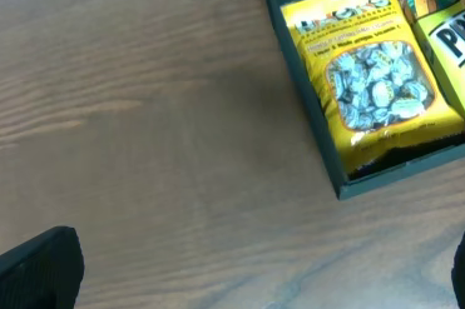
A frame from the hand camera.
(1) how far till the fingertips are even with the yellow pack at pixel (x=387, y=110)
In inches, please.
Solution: Around 9.0 in to go.
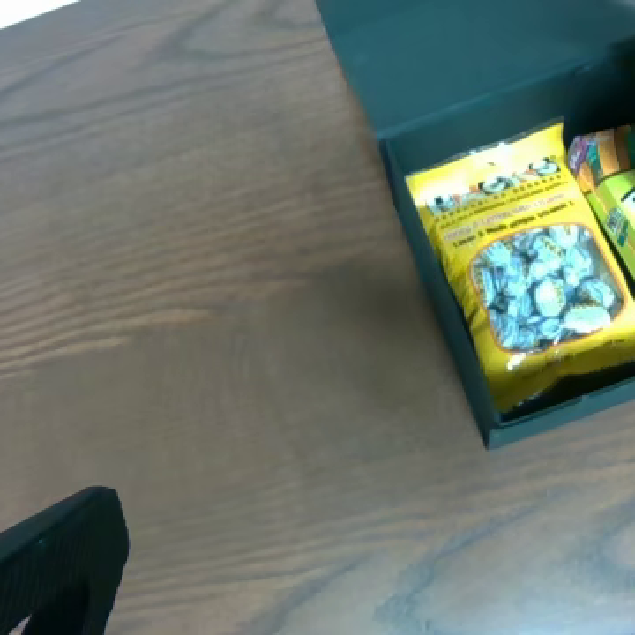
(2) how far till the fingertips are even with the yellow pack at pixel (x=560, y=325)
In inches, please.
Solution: Around 9.0 in to go.
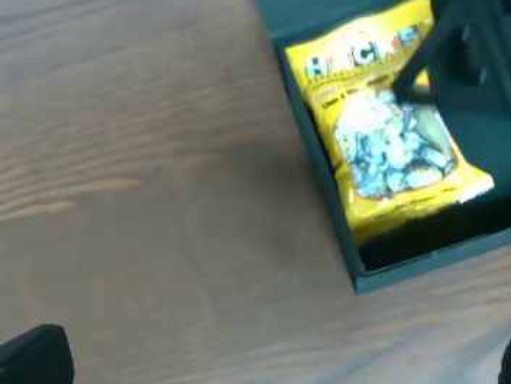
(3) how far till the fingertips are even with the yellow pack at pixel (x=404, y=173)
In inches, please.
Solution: Around 9.4 in to go.
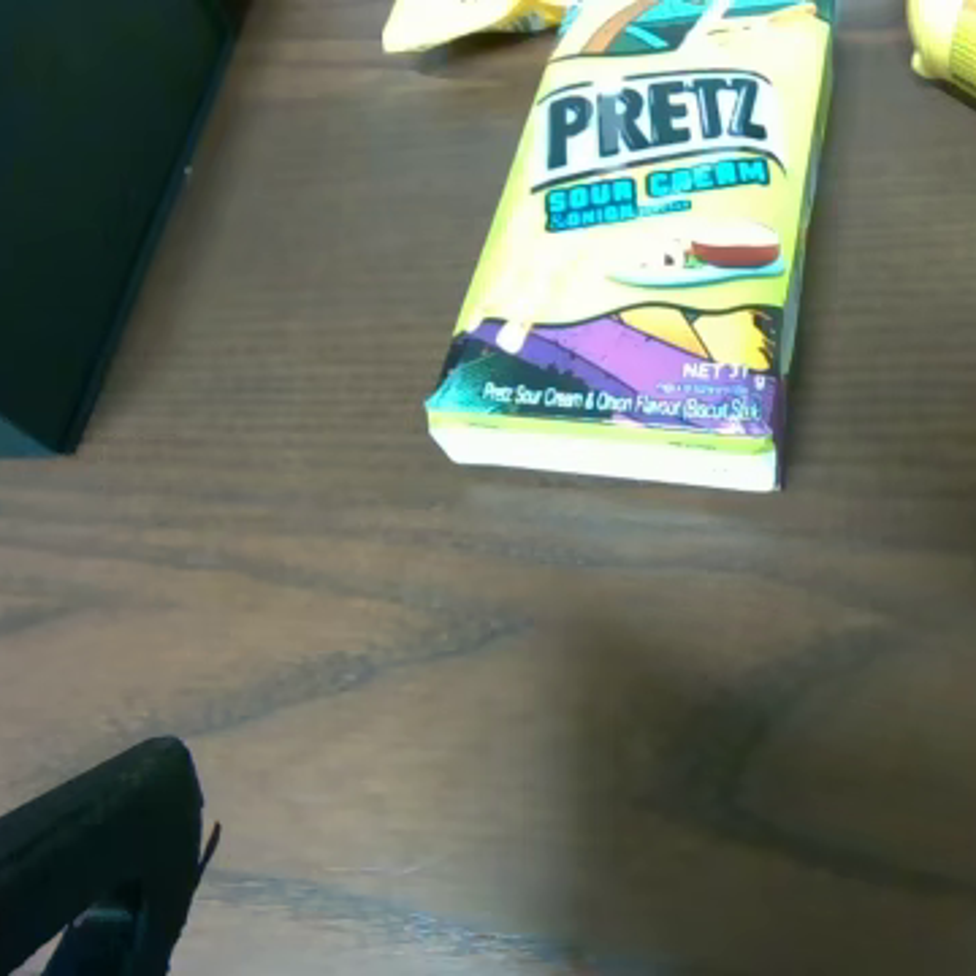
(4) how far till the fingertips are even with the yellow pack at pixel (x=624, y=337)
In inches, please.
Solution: Around 4.5 in to go.
